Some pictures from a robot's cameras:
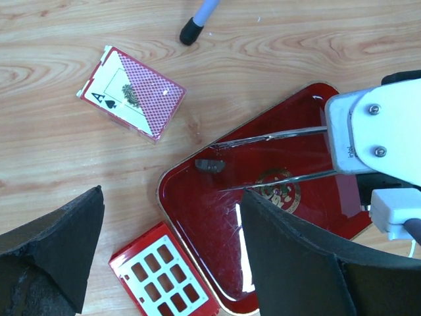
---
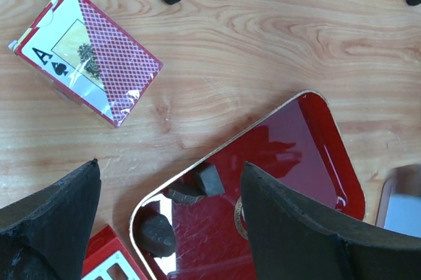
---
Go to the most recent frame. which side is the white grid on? left
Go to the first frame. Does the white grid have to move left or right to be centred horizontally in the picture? right
